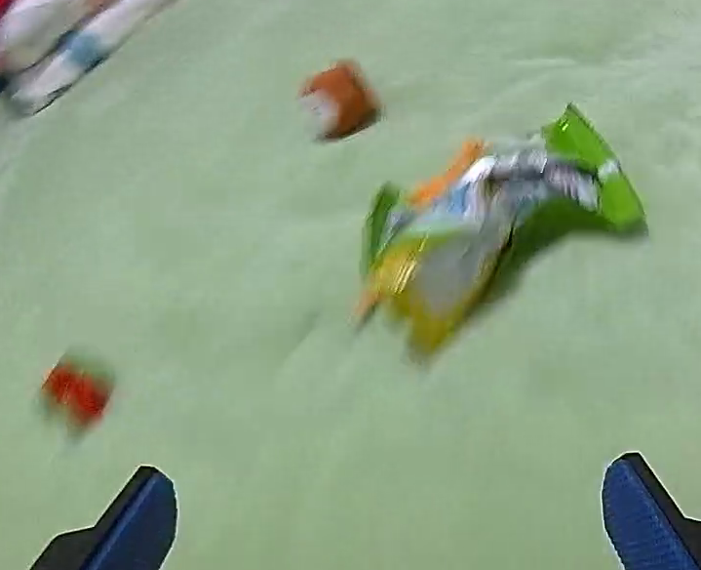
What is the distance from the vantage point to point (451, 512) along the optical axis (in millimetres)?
204

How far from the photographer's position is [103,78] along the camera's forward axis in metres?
1.03

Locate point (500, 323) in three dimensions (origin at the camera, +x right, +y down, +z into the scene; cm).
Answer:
(6.4, 1.6, 24.9)

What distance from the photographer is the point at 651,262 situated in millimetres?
231

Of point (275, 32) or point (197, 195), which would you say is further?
point (275, 32)

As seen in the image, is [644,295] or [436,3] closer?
[644,295]

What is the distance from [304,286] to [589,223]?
6.09 inches

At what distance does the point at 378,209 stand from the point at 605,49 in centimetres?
20.8

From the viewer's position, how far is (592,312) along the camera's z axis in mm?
230

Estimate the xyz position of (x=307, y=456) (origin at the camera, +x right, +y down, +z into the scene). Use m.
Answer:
(-0.019, 0.073, 0.250)

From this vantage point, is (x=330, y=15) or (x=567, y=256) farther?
(x=330, y=15)

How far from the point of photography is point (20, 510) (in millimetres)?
314

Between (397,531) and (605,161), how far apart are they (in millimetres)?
183

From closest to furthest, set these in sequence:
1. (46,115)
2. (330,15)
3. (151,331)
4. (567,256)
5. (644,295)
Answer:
1. (644,295)
2. (567,256)
3. (151,331)
4. (330,15)
5. (46,115)

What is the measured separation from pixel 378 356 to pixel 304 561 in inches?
3.82

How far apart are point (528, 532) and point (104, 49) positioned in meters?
1.32

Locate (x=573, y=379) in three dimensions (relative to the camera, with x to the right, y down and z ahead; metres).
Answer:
(0.085, 0.036, 0.215)

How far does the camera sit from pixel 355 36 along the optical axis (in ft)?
1.80

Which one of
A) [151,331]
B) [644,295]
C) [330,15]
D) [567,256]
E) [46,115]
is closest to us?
[644,295]

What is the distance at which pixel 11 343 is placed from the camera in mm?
465

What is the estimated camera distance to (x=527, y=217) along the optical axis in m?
0.25

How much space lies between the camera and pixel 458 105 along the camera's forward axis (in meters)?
0.38

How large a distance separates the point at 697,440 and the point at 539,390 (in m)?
0.07
